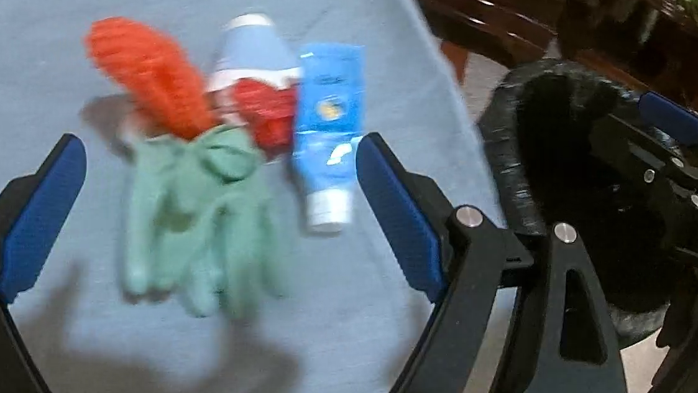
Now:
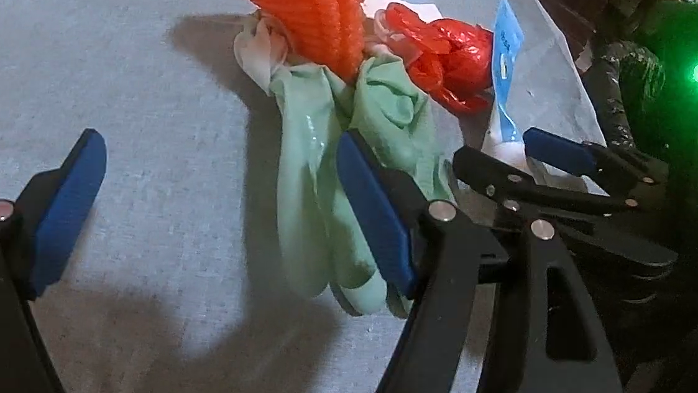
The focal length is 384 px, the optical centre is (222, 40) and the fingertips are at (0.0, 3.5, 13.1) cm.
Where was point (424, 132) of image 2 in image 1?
[252, 184]
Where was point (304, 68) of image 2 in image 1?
[158, 139]
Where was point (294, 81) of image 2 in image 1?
[147, 149]
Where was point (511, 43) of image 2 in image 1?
[345, 102]
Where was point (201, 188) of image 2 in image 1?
[95, 225]
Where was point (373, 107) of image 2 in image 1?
[208, 166]
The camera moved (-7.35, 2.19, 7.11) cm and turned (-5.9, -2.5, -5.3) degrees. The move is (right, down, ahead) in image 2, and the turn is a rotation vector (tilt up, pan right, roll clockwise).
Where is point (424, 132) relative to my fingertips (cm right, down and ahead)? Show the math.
Same point in image 1: (252, 184)
Lens distortion: too large to triangulate
Depth ≈ 15.7 cm
Right of the camera ≈ 9.4 cm
Down from the camera ≈ 4.3 cm
Offset = (right, down, depth) − fingertips = (9.4, 4.3, 15.7) − (0.0, 3.5, 13.1) = (9.4, 0.8, 2.6) cm
Between the fingers? no
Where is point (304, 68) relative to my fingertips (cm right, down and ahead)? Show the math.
Same point in image 1: (158, 139)
Lens distortion: small
Without the rotation = (158, 139) rotated by (5.9, 2.5, 5.3) degrees = (169, 92)
Parallax in x = 169 − 304 = -135 px
Pixels from centre = 169 − 222 = -53 px
Depth = (focal length × move right − pixels from centre × move ahead) / parallax = (384 × (-7.35) − (-53) × 7.11) / (-135) = (-2822.4 − (-376.83)) / (-135) = -2445.57 / (-135) = 18.1 cm
Right of the camera = (x − centre x) × depth / focal length = (304 − 222) × 18.1 / 384 = 3.9 cm
Down from the camera = (y − centre y) × depth / focal length = (68 − 40) × 18.1 / 384 = 1.3 cm
Offset = (right, down, depth) − fingertips = (3.9, 1.3, 18.1) − (0.0, 3.5, 13.1) = (3.9, -2.2, 5.0) cm
Between the fingers? no
